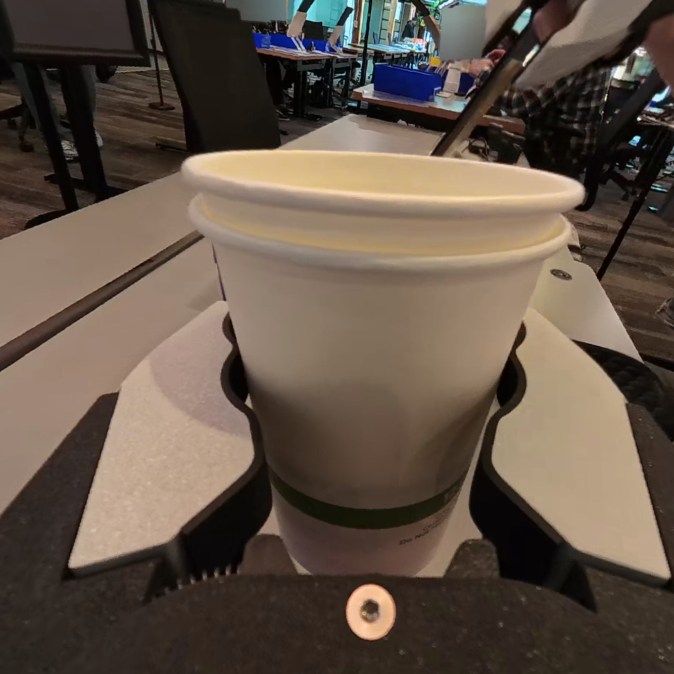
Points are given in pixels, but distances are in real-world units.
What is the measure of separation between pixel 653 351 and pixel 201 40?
81.89 inches

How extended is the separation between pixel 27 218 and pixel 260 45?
9.602 ft

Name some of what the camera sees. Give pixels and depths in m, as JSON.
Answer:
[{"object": "grey table", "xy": [21, 446], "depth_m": 0.294}, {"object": "outer cup", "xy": [379, 377], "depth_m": 0.078}]

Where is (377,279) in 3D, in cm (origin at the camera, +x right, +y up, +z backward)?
(0.7, 0.9, -6.4)

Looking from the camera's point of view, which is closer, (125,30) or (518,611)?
(518,611)

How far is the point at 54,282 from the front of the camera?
0.449 m

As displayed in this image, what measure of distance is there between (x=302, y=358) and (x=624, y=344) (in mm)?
534

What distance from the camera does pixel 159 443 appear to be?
0.079m

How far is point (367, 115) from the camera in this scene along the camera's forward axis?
1863 millimetres

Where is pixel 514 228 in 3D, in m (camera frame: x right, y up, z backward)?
(0.029, 0.018, -0.064)

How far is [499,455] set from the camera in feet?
0.238

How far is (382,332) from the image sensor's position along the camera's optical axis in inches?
2.80

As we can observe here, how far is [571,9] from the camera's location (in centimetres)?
22.5

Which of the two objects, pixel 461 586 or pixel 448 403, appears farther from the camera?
pixel 448 403

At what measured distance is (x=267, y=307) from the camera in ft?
0.251

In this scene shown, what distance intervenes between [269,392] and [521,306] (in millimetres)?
57

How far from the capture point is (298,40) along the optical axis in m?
4.167
